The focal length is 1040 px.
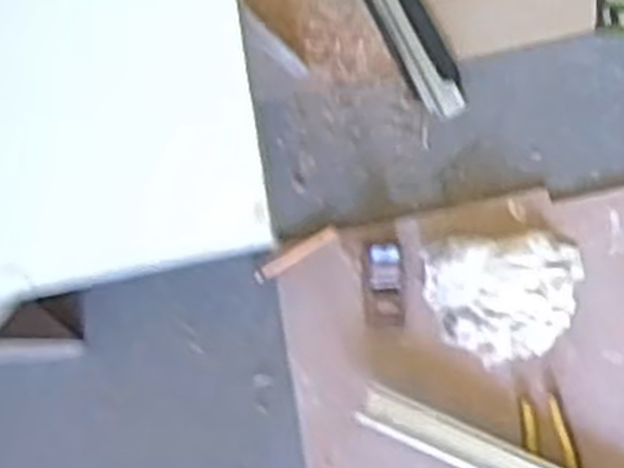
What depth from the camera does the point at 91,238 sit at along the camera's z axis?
109.6 centimetres

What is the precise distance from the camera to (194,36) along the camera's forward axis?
3.551 ft

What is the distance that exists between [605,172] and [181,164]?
477 mm

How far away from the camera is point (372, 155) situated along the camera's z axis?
127.4cm

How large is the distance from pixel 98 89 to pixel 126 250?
0.543 ft

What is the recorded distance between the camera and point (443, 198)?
1244 millimetres

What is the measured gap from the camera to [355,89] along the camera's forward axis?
4.215 feet

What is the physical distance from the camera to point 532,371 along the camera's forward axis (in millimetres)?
1183

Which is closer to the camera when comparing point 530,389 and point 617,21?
point 617,21

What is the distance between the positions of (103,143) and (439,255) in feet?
1.26

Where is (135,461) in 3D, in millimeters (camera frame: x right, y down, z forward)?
(-194, 259, 1288)

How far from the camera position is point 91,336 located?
1306mm

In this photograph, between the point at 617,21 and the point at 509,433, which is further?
the point at 509,433

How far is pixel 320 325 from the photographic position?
125.1 centimetres

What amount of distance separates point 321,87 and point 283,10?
0.11 metres

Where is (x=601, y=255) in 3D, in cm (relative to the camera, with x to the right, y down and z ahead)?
(33.2, 2.7, 117.8)

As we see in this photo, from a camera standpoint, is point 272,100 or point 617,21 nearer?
point 617,21

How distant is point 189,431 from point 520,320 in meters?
0.40

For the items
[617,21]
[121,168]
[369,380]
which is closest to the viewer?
[617,21]

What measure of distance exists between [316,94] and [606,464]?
56.0cm

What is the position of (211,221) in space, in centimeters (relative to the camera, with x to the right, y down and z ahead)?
(-9.4, -1.3, 106.9)

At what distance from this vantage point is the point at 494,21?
1248 millimetres

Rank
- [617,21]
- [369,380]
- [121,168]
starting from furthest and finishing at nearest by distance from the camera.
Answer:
[369,380] > [121,168] > [617,21]
